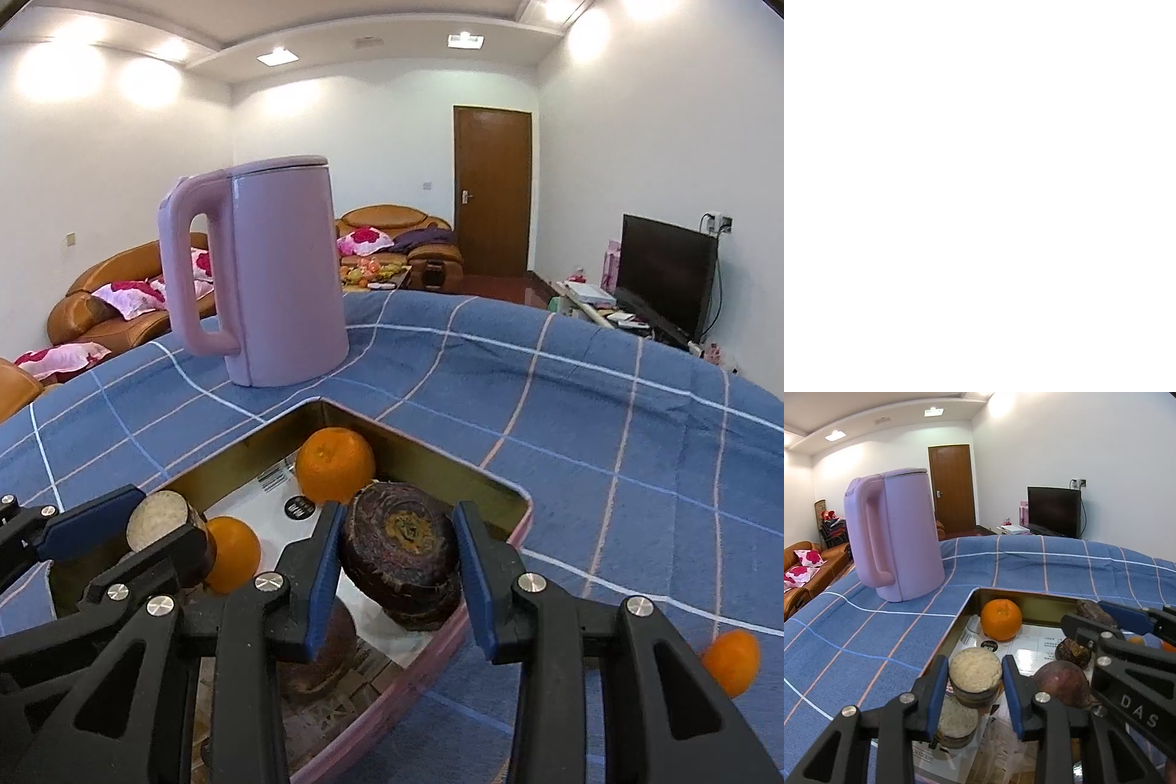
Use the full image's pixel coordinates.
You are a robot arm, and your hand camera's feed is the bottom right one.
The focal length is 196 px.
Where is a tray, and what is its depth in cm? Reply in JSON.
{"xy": [971, 603], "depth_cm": 22.1}
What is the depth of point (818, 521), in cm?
273.5
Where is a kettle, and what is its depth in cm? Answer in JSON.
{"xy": [903, 536], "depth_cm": 26.3}
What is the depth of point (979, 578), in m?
0.350
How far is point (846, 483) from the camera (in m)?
2.739
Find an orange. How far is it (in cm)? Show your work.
Position in the image: (1000, 619)
Edge pixels: (1001, 598), (1001, 642)
Span in pixels = 642 - 598 = 44 px
Actual span ≈ 4.7 cm
Depth = focal length · actual span / span in pixels = 196 · 4.7 / 44 = 20.9 cm
